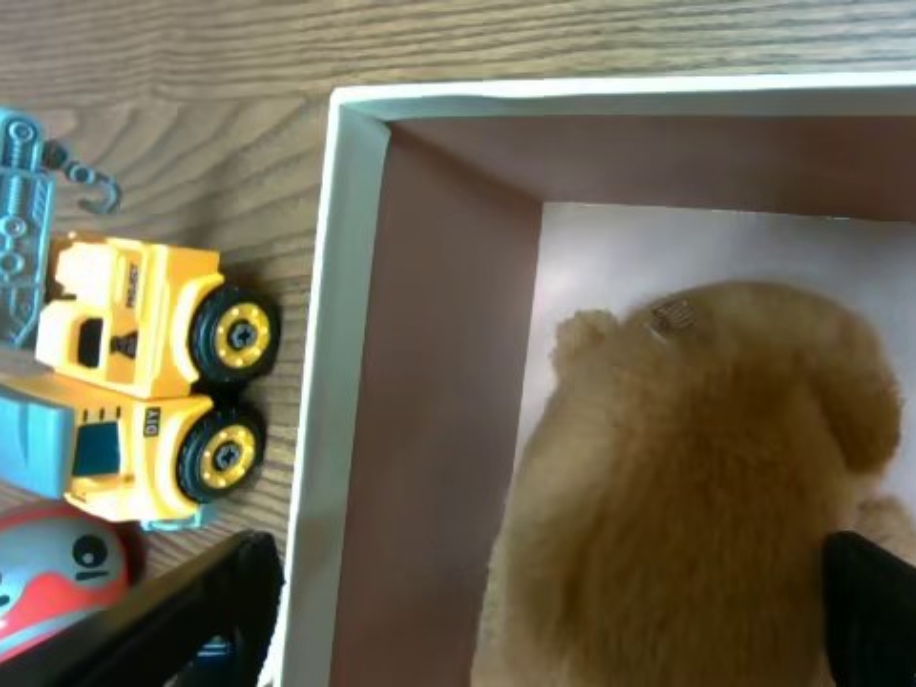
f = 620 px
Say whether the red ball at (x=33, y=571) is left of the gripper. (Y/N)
Y
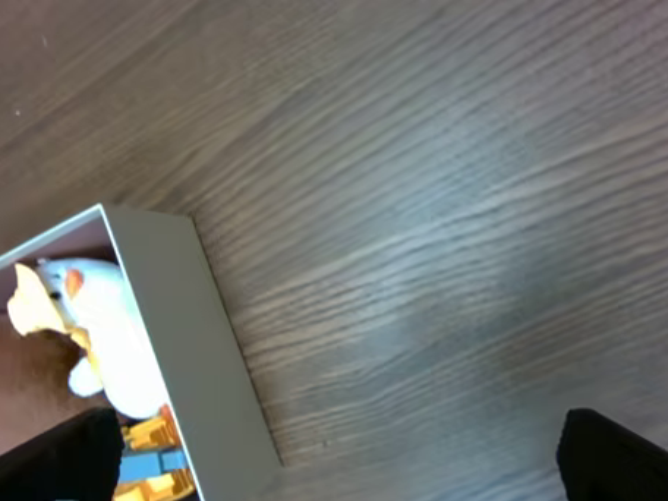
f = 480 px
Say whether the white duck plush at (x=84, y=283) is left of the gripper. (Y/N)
Y
